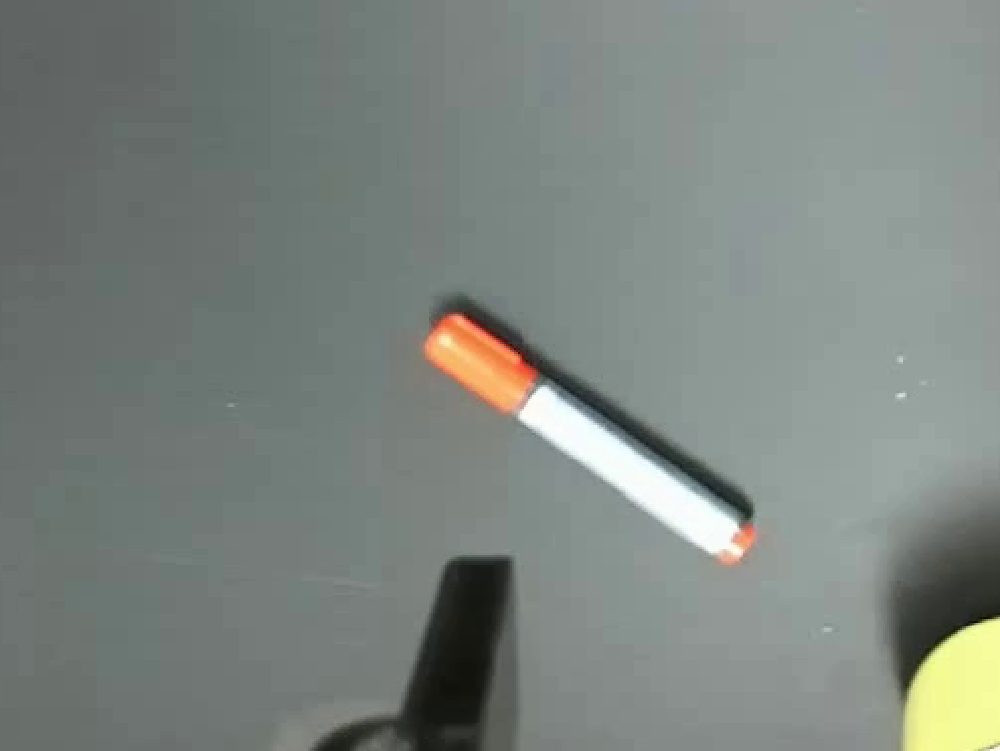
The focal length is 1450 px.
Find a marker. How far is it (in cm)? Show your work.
Pixel: (471, 356)
Endpoints: (432, 328), (747, 551)
Span in the image = sqrt((747 - 432)^2 + (551 - 328)^2) = 386 px
True span: about 13.3 cm
Depth = focal length * true span / span in the image = 1450 * 13.3 / 386 = 50.0 cm
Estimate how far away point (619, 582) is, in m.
0.537
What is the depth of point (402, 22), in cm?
45.7
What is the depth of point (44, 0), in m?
0.471
